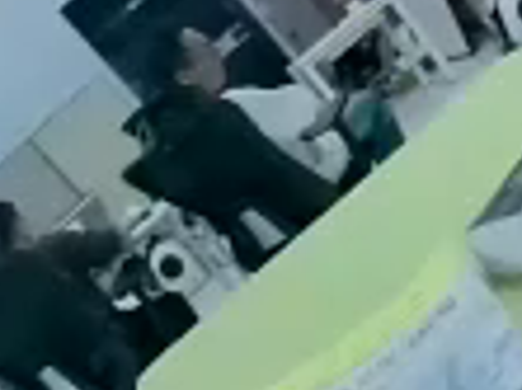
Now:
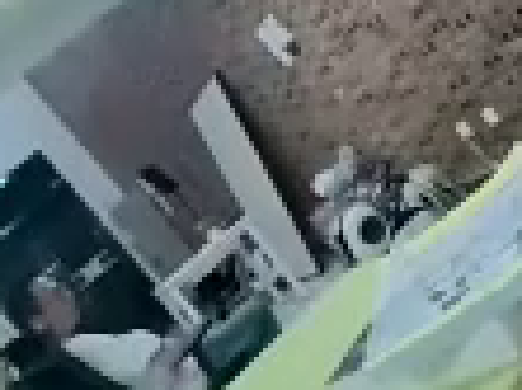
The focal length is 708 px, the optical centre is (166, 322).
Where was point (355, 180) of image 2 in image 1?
out of view
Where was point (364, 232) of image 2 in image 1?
out of view
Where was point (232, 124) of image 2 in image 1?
out of view
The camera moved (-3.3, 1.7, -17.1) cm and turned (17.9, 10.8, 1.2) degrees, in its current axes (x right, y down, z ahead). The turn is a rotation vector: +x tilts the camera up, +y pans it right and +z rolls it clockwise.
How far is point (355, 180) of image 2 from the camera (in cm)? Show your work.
Same point in image 1: out of view, so can't triangulate
Depth ≈ 473.8 cm
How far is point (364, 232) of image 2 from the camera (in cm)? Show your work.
Same point in image 1: out of view, so can't triangulate
Depth ≈ 424.5 cm
